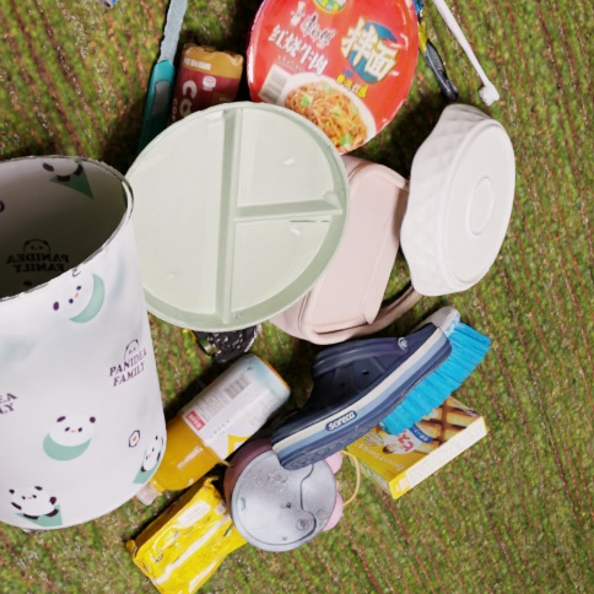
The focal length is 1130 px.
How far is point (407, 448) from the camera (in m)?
1.289
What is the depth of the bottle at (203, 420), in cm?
115.2
